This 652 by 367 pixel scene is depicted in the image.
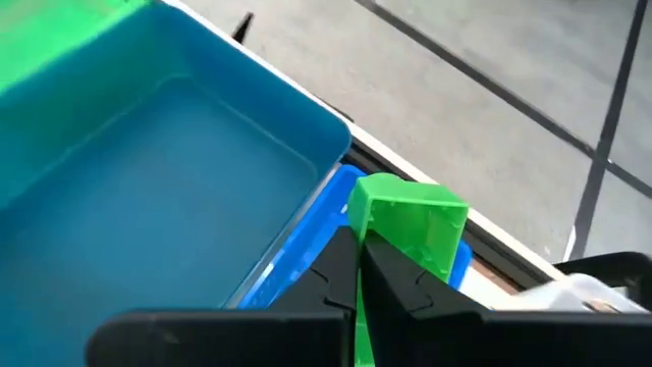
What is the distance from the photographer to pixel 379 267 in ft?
0.252

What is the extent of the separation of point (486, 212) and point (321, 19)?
1.180 metres

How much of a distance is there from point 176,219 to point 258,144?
0.093m

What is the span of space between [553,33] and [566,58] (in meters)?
0.207

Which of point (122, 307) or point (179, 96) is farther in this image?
point (179, 96)

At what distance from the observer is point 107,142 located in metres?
0.267

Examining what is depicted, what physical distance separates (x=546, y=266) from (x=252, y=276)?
0.856ft

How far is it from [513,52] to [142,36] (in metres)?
2.102

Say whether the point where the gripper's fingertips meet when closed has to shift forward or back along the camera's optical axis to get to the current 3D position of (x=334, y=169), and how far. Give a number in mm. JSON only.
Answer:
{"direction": "forward", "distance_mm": 137}

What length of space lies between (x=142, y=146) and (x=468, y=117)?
1562 mm

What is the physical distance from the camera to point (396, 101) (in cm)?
151.1

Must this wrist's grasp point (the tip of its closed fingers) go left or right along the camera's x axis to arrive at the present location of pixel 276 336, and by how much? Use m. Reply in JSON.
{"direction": "left", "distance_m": 0.016}

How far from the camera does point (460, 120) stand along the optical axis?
155.1 centimetres

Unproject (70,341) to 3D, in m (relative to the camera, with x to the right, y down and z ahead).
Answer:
(-0.164, 0.099, 0.210)

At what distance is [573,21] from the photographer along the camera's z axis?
2129 mm

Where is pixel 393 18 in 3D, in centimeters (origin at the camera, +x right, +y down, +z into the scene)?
(35.7, -88.5, 175.2)

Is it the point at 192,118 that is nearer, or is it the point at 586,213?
the point at 192,118

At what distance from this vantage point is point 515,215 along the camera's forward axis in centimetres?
139.6

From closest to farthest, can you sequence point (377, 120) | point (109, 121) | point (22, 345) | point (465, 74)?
point (22, 345)
point (109, 121)
point (377, 120)
point (465, 74)

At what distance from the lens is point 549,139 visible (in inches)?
64.15

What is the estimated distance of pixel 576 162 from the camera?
5.259 ft

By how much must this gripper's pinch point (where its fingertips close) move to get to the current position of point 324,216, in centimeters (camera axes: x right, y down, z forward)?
(-1.2, 0.5, 14.3)

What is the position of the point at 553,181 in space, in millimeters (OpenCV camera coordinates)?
(1051, -17, 1522)

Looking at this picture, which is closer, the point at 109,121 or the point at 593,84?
the point at 109,121

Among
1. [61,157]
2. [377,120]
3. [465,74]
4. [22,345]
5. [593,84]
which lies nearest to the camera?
[22,345]

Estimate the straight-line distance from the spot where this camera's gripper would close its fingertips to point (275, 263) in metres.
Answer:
0.107

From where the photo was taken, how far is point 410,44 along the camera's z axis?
169.5 centimetres
